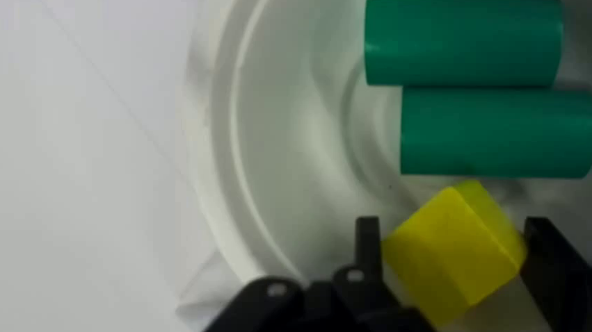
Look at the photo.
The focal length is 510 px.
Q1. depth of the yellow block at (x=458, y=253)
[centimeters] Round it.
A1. 15 centimeters

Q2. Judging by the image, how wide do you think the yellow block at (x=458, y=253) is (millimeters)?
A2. 40 millimeters

